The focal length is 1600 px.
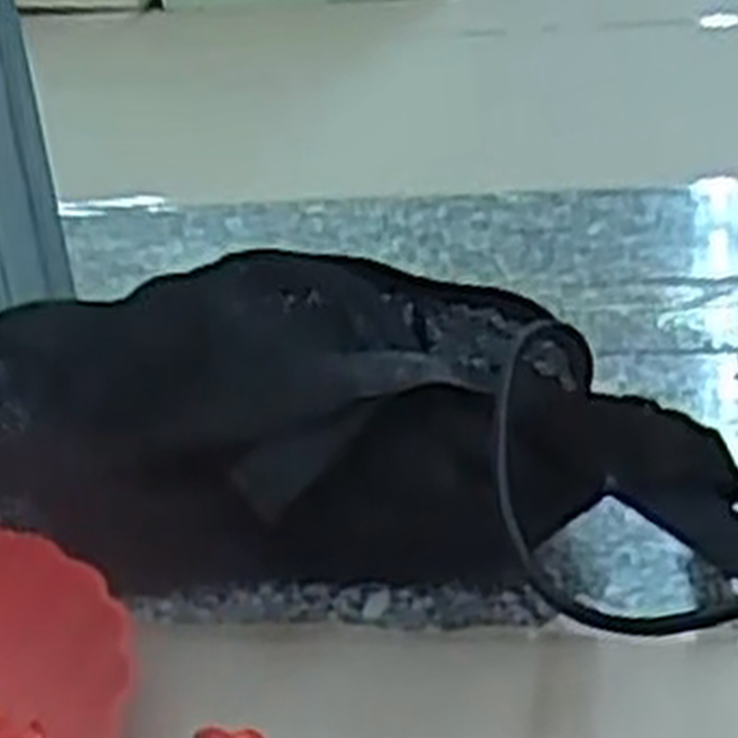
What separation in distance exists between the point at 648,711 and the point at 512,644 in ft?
0.200

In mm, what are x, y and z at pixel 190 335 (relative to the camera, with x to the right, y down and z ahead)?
(-63, -12, 573)

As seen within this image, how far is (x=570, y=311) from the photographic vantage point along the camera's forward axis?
0.842 m

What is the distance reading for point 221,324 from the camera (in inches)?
22.57

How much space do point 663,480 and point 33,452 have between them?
22.3cm

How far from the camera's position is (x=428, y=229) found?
960 millimetres

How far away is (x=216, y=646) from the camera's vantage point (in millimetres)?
590

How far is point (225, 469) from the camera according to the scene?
0.563 metres

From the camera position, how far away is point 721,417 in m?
0.702

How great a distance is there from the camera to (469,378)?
0.530 meters

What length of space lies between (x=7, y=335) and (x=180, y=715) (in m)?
0.172

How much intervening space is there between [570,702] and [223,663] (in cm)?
13.1

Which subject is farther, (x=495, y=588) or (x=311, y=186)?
(x=311, y=186)

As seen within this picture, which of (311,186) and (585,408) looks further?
(311,186)

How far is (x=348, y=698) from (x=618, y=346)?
296 mm

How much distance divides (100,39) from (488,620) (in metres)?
1.096

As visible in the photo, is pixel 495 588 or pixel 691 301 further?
pixel 691 301

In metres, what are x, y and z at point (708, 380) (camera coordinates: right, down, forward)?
(0.157, 0.005, 0.736)

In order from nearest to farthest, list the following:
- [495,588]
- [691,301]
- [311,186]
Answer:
[495,588]
[691,301]
[311,186]

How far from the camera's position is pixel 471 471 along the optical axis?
54.1cm

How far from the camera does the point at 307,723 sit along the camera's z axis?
0.539 metres

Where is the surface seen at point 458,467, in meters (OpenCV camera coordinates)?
(0.030, 0.033, 0.540)

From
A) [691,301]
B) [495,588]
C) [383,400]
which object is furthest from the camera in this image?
[691,301]
